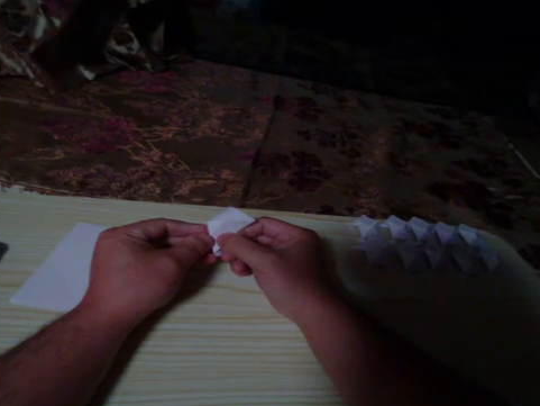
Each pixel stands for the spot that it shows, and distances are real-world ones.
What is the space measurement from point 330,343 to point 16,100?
1.00m

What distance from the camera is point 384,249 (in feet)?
1.38

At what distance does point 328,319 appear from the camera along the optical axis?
26.1cm

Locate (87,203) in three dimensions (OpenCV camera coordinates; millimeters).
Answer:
(-211, 0, 395)

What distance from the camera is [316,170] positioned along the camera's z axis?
87.8 centimetres

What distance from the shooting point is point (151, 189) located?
2.236ft

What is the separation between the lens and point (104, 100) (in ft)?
3.04

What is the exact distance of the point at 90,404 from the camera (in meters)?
0.21

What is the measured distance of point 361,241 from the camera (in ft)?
1.39

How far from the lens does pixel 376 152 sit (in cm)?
101.1

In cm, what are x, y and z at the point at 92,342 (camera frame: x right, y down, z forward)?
(-11.6, 12.1, 21.4)

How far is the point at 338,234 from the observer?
42.5 cm

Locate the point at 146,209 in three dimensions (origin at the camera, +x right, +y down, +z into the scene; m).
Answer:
(-0.141, 0.011, 0.395)
